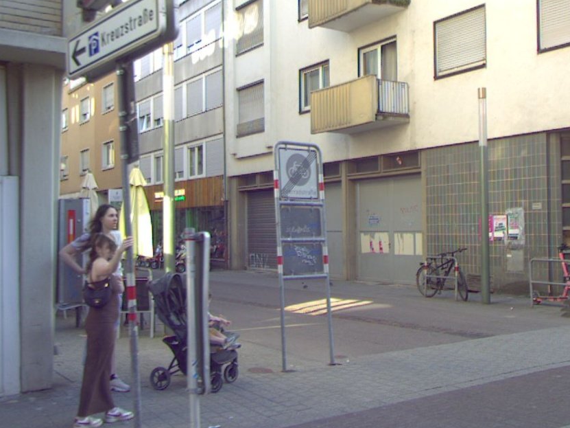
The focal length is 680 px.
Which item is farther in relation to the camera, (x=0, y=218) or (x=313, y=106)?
(x=313, y=106)

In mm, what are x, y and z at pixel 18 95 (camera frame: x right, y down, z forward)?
(-2564, -1100, 6469)

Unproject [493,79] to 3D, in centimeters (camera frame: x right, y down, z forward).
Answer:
(502, -312, 1629)

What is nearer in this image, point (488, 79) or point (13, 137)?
point (13, 137)

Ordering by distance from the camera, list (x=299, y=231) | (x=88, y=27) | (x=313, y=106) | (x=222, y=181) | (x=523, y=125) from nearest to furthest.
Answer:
1. (x=88, y=27)
2. (x=299, y=231)
3. (x=523, y=125)
4. (x=313, y=106)
5. (x=222, y=181)

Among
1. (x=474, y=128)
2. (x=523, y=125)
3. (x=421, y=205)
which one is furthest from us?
(x=421, y=205)

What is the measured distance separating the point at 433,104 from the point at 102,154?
2784 cm

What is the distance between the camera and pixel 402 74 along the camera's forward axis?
18968 millimetres

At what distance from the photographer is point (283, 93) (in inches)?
946

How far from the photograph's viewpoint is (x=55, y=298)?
22.1ft

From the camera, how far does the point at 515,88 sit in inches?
622

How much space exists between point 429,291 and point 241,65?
13.4 metres

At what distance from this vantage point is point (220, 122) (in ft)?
91.6

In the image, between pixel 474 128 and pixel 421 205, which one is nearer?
pixel 474 128

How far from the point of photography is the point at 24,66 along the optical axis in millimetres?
6440

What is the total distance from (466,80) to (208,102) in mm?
14308

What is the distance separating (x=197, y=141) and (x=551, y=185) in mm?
17899

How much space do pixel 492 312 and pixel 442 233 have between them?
587 cm

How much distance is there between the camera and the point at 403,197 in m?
19.6

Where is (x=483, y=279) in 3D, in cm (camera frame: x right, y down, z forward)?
(422, 134, 1444)

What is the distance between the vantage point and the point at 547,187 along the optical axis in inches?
606

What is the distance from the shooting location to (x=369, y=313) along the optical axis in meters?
12.5

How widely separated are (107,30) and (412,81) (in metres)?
14.5
